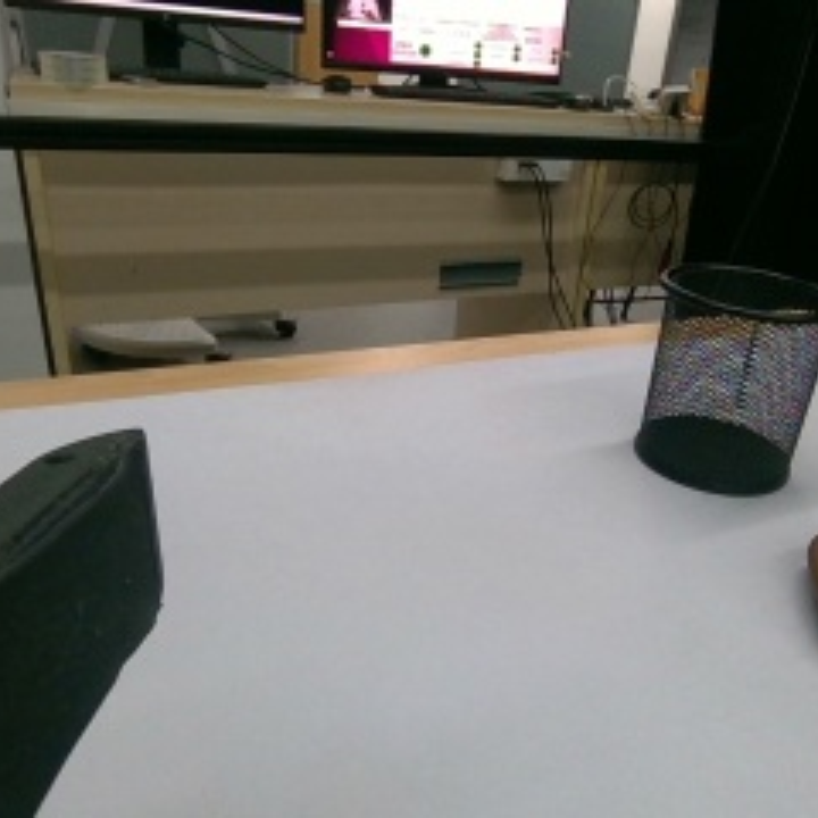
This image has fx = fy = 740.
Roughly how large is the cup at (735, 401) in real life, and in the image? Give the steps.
Actual size: about 12.5 cm
Opposite edges: (720, 493), (757, 271)
Apparent size = sqrt((757 - 720)^2 + (493 - 271)^2) = 225 px
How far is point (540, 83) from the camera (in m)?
1.882
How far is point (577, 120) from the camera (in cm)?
162.5
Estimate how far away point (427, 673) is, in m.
0.251
